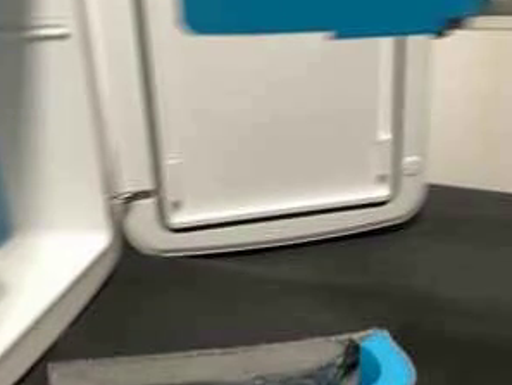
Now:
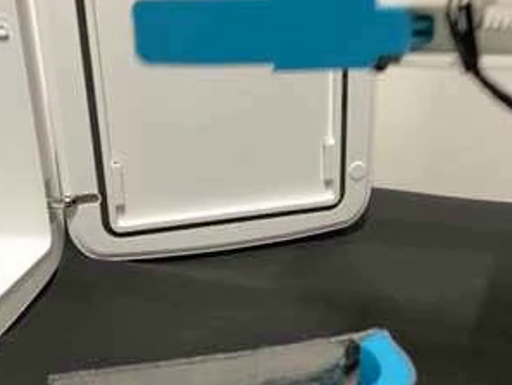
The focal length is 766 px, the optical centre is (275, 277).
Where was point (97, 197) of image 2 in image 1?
[153, 193]
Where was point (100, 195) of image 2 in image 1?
[156, 191]
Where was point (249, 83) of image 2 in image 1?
[302, 79]
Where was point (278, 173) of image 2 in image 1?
[330, 169]
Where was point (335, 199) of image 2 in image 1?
[389, 195]
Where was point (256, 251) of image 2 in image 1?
[308, 247]
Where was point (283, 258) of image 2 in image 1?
[336, 253]
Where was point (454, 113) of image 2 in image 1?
[508, 107]
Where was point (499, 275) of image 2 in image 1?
out of view
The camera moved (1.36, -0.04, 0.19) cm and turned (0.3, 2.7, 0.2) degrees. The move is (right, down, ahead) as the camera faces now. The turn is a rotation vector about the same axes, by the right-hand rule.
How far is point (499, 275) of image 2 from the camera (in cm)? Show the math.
In image 1: out of view, so can't triangulate
Depth by eye ≈ 62.1 cm
